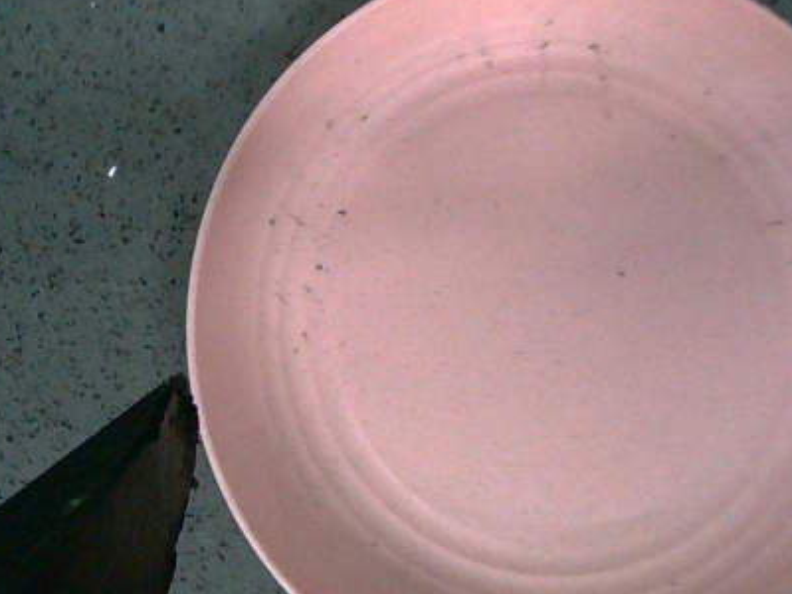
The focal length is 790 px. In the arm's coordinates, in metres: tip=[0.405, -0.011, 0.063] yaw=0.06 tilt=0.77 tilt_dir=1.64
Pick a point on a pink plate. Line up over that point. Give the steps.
Pink plate: at (565, 248)
Where the gripper would land: (471, 425)
Error right in the image ≈ 0.030 m
Error up in the image ≈ 0.056 m
Image right, in the arm's axes = (cos(yaw), sin(yaw)) = (cos(0.06), sin(0.06)) = (0.998, 0.060)
Image up, in the arm's axes = (-sin(yaw), cos(yaw)) = (-0.060, 0.998)
Move = error right * image right + error up * image up = 0.030 * (0.998, 0.060) + 0.056 * (-0.060, 0.998) = (0.027, 0.058) m
Target = tip + move = (0.405, -0.011) + (0.027, 0.058) = (0.432, 0.047) m
Distance to move = sqrt(0.027^2 + 0.058^2) = 0.064 m
Lined up to begin with (within 0.02 m)? 0.064 >= 0.02, so no
